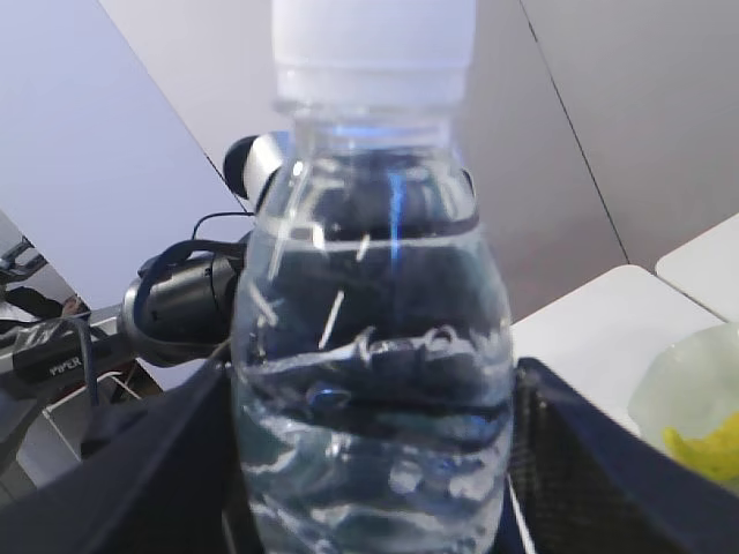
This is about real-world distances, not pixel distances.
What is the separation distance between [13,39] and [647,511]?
1511 mm

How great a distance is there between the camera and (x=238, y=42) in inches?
48.10

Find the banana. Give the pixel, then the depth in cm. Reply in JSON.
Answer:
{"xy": [709, 450], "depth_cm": 50.1}

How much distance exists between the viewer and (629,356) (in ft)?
2.34

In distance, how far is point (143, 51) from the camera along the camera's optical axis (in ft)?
4.06

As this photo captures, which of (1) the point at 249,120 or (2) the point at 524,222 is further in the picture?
(2) the point at 524,222

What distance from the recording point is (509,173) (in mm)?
1392

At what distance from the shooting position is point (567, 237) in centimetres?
146.6

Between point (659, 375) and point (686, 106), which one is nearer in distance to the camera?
point (659, 375)

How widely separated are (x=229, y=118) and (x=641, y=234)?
3.486 feet

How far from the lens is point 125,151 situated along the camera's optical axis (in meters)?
1.34

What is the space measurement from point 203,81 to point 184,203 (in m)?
0.30

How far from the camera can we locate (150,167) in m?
1.35

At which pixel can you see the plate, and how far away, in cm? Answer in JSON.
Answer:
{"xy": [680, 380], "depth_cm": 59.4}

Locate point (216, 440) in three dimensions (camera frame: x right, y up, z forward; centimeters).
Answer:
(-2.8, -3.4, 10.4)

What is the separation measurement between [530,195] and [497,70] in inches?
12.43

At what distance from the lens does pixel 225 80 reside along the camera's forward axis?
1.26 meters

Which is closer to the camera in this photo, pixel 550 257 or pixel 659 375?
pixel 659 375

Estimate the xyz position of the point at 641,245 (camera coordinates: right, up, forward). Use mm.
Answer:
(697, 26, 1479)
